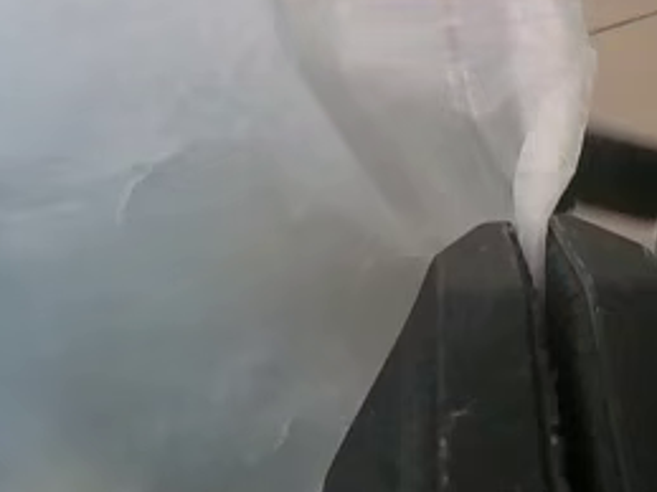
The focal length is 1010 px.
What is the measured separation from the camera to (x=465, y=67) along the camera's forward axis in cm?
10.7

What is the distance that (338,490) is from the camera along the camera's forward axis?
6.6cm

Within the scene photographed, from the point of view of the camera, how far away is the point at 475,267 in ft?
0.26

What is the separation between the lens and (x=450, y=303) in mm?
76

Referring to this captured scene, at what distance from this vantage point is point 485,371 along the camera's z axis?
2.70 inches

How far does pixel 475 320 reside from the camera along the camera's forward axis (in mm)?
73

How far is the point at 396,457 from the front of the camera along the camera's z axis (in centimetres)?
6.5

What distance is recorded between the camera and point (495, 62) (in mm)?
105
